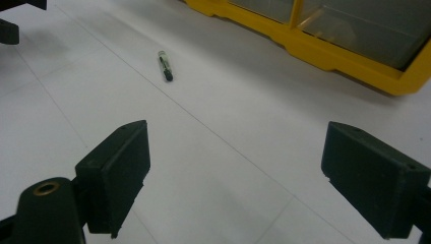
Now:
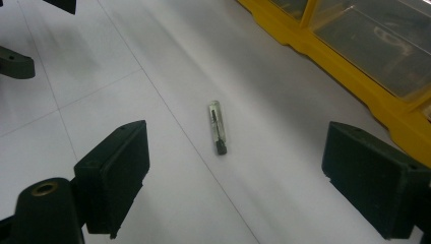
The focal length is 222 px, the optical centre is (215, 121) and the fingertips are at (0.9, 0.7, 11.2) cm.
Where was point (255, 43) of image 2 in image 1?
[190, 19]
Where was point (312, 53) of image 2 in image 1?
[230, 14]
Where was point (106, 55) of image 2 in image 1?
[74, 42]
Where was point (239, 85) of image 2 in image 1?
[180, 43]
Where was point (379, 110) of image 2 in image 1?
[275, 34]
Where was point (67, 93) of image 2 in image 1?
[44, 68]
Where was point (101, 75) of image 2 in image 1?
[71, 54]
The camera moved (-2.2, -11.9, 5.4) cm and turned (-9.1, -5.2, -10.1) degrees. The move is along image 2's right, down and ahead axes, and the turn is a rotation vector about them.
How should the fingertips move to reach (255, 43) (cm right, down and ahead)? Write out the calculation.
In image 1: (190, 19)
Lens distortion: small
Without the rotation = (190, 19) rotated by (9.1, 5.2, 10.1) degrees = (232, -28)
Parallax in y = -28 − 43 = -71 px
Pixels from centre = -28 − 121 = -149 px
Depth = (focal length × move down − pixels from centre × move ahead) ÷ parallax = (222 × (-11.9) − (-149) × 5.4) ÷ (-71) = (-2641.8 − (-804.6)) ÷ (-71) = -1837.2 ÷ (-71) = 25.9 cm
Right of the camera ≈ 4.8 cm
Down from the camera ≈ -9.2 cm
Offset = (right, down, depth) − fingertips = (4.8, -9.2, 25.9) − (0.9, 0.7, 11.2) = (3.9, -9.9, 14.7) cm
Is that point where the fingertips would close? no
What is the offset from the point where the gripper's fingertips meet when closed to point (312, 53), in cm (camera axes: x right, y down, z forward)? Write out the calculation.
In image 1: (230, 14)
Lens distortion: small
Without the rotation = (230, 14) rotated by (9.1, 5.2, 10.1) degrees = (277, -29)
Parallax in y = -29 − 53 = -82 px
Pixels from centre = -29 − 121 = -150 px
Depth = (focal length × move down − pixels from centre × move ahead) ÷ parallax = (222 × (-11.9) − (-150) × 5.4) ÷ (-82) = (-2641.8 − (-810)) ÷ (-82) = -1831.8 ÷ (-82) = 22.3 cm
Right of the camera ≈ 9.9 cm
Down from the camera ≈ -6.9 cm
Offset = (right, down, depth) − fingertips = (9.9, -6.9, 22.3) − (0.9, 0.7, 11.2) = (9.0, -7.6, 11.1) cm
Is that point where the fingertips would close? no
